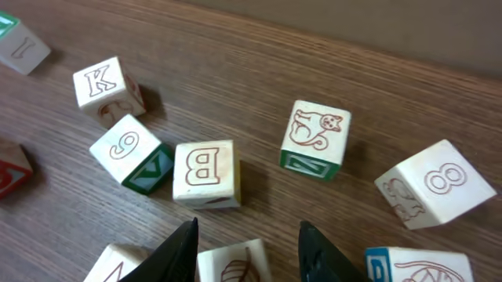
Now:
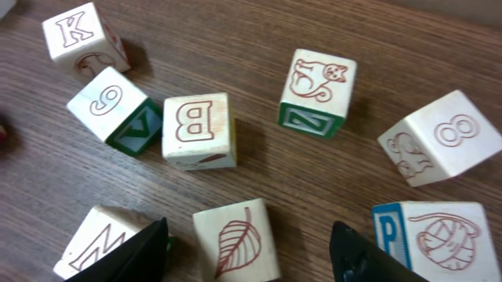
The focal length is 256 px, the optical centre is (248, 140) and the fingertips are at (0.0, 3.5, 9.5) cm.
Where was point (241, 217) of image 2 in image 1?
[242, 257]
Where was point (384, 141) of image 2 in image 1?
[380, 184]
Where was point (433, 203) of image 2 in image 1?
[419, 251]
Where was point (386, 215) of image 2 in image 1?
[376, 259]
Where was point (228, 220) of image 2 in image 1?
[230, 260]
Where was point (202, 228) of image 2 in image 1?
[206, 267]
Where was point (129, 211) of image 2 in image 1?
[140, 248]
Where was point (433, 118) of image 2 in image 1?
[423, 166]
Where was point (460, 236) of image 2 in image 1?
out of view
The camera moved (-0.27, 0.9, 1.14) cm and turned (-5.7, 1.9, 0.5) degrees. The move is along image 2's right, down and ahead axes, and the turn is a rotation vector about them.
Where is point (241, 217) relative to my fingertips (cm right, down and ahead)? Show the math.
Match in image 1: (242, 257)
Lens distortion: small, but the shift is too small to rely on once the turn is undone
Depth by eye ≈ 9.9 cm
Right of the camera = (x - centre x) × depth / focal length = (241 - 248) × 9.9 / 256 = -0.3 cm
Down from the camera = (y - centre y) × depth / focal length = (217 - 140) × 9.9 / 256 = 3.0 cm
Offset = (right, down, depth) - fingertips = (-0.3, 3.0, 9.9) - (0.0, 3.5, 9.5) = (-0.3, -0.5, 0.4) cm
Between the fingers? maybe
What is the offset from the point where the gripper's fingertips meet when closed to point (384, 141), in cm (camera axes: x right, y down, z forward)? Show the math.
Match in image 1: (380, 184)
Lens distortion: small
Corrected for the turn = (380, 184) rotated by (5.7, -1.9, -0.5) degrees = (368, 157)
Disparity in x = 368 - 384 = -16 px
Pixels from centre = 368 - 248 = 120 px
Depth = (focal length × move right - pixels from centre × move ahead) / disparity = (256 × (-0.27) - 120 × 1.14) / (-16) = (-69.12 - 136.8) / (-16) = -205.92 / (-16) = 12.9 cm
Right of the camera = (x - centre x) × depth / focal length = (384 - 248) × 12.9 / 256 = 6.9 cm
Down from the camera = (y - centre y) × depth / focal length = (141 - 140) × 12.9 / 256 = 0.1 cm
Offset = (right, down, depth) - fingertips = (6.9, 0.1, 12.9) - (0.0, 3.5, 9.5) = (6.9, -3.4, 3.4) cm
Between the fingers? no
